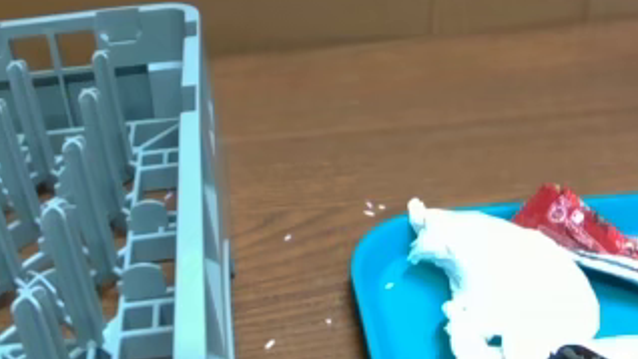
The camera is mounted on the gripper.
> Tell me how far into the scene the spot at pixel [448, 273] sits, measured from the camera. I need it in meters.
Looks like 0.331 m.
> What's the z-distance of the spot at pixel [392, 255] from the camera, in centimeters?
I'd estimate 35.4 cm.
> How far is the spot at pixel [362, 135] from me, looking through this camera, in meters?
Maybe 0.479 m.
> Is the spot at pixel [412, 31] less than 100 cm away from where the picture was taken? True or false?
True
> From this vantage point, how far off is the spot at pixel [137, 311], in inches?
Estimated at 12.2 in.
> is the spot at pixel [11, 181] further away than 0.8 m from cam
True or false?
False
